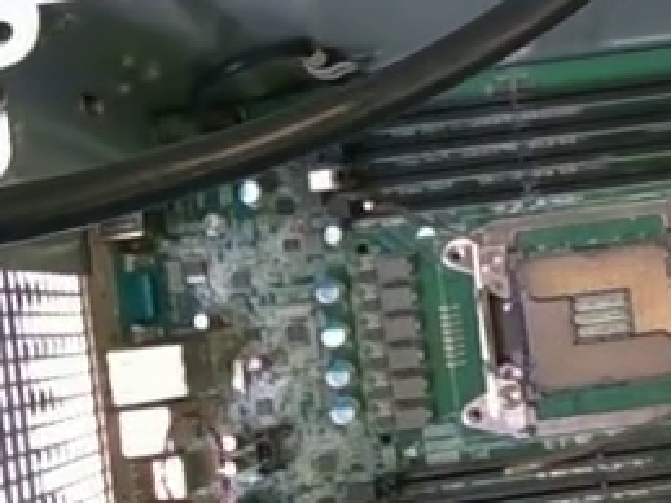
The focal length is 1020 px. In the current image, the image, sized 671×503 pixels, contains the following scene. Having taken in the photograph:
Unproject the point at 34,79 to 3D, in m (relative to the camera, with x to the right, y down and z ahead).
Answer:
(-0.069, -0.040, 0.253)

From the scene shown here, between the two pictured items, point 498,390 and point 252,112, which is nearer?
point 498,390

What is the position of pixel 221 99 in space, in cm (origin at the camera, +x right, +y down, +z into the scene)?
(-3.8, -5.1, 35.9)

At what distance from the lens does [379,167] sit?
14.17 inches

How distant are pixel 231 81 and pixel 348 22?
2.05 inches

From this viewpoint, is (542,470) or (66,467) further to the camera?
(542,470)

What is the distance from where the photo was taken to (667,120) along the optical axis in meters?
0.345

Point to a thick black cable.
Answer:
[532,3]

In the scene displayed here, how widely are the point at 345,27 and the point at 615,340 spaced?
0.457 feet

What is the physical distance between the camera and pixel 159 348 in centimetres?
34.0

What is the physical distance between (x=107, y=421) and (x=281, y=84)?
0.124 m

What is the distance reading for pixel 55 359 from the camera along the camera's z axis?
31.3 cm

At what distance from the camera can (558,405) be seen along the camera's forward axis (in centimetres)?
34.7

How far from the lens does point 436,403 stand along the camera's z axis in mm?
355

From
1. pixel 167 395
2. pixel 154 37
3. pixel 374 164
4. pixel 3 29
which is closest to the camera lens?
pixel 3 29

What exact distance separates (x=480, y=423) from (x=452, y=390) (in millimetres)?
15

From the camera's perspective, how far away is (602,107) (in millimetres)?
350

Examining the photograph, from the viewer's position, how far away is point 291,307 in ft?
1.198
